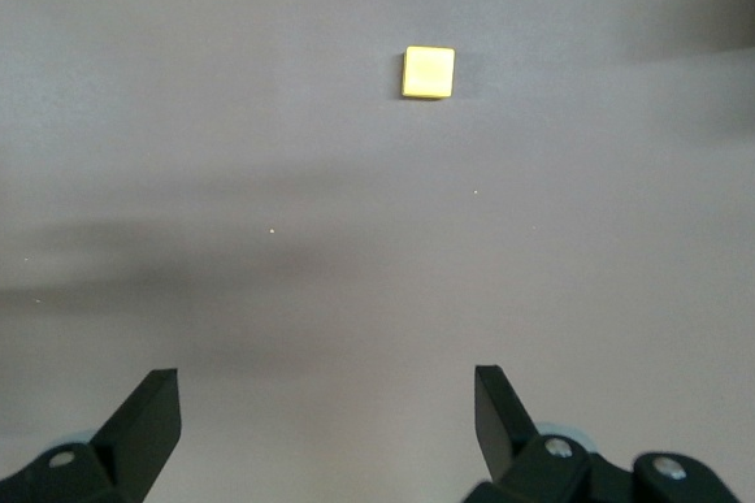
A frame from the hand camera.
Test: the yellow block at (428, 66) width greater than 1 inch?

yes

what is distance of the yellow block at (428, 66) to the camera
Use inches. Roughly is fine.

21 inches

